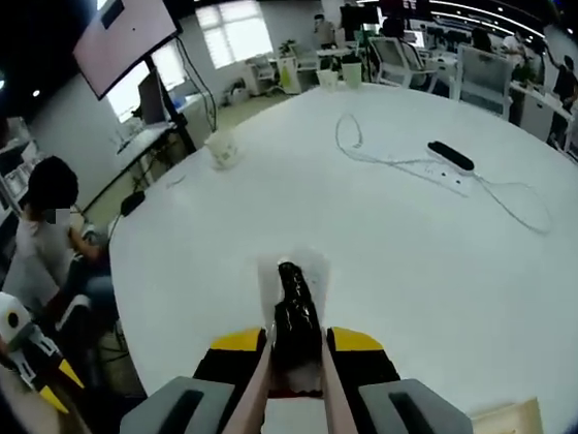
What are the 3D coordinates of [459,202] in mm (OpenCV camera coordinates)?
(283, -29, 282)

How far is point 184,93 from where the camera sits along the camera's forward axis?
3582 mm

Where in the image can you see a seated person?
[52,240]

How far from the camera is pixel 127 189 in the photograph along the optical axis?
267.8cm

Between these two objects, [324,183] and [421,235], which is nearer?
[421,235]

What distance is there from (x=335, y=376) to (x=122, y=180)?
14.534 ft

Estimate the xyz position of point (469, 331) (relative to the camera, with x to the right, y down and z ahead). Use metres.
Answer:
(0.203, 0.127, 0.157)

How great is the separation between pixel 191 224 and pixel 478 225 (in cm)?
51.0

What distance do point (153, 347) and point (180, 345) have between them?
0.057 meters

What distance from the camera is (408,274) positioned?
9.19 inches

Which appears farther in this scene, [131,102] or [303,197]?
[131,102]

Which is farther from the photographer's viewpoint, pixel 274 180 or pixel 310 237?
pixel 274 180

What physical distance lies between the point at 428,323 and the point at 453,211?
189mm

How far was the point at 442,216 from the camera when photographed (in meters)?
0.275

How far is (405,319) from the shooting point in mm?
197

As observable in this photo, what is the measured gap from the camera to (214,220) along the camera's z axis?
15.50 inches

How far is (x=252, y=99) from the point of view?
158.61 inches

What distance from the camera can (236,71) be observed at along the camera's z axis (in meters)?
3.971
